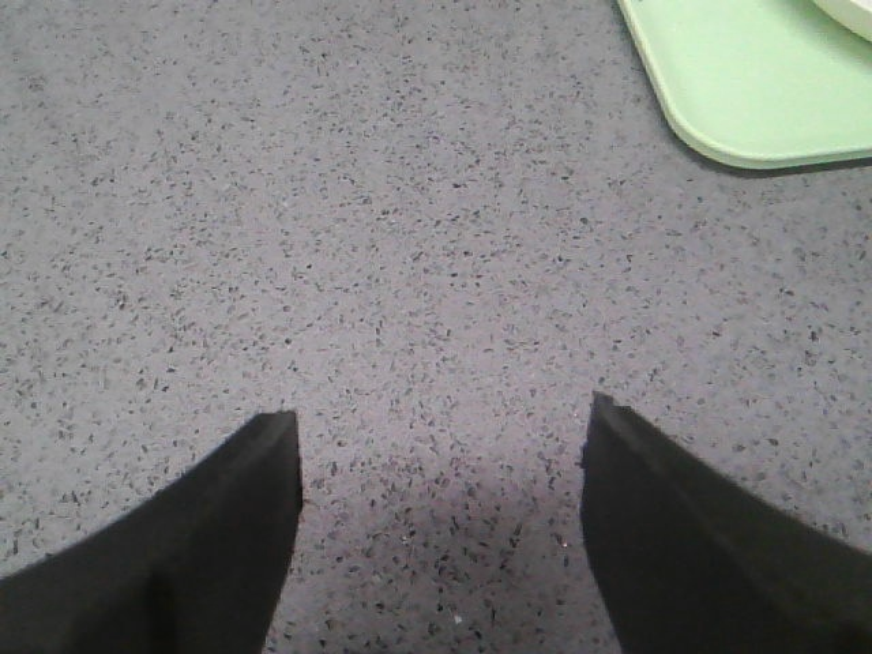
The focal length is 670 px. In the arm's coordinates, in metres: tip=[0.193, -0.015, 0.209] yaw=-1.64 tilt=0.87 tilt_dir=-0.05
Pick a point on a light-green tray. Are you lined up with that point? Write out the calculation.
Light-green tray: at (760, 81)
Spot straight below the gripper: (428, 570)
Offset right in the image: about 0.142 m
Offset up in the image: about 0.206 m
Image right, in the arm's axes = (cos(yaw), sin(yaw)) = (cos(-1.64), sin(-1.64)) = (-0.069, -0.998)
Image up, in the arm's axes = (-sin(yaw), cos(yaw)) = (0.998, -0.069)
Move = offset right * image right + offset up * image up = 0.142 * (-0.069, -0.998) + 0.206 * (0.998, -0.069) = (0.196, -0.156) m
New position = tip + move = (0.193, -0.015) + (0.196, -0.156) = (0.389, -0.171) m
Length of the move = sqrt(0.196^2 + (-0.156)^2) = 0.251 m
Lined up (within 0.02 m)? 0.251 >= 0.02, so no
